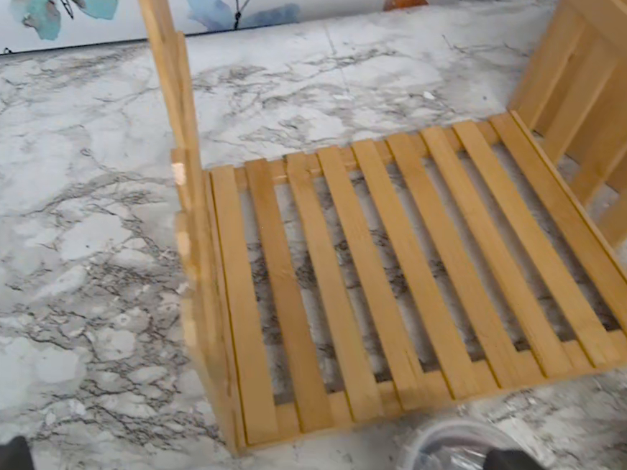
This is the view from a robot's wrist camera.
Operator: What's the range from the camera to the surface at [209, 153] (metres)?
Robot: 0.437 m
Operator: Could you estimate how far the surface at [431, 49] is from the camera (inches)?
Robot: 20.8 in
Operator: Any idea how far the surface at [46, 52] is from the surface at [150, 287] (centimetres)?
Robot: 34.1 cm
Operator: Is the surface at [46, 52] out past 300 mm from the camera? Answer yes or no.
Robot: Yes
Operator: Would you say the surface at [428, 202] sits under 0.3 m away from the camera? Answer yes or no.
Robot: No
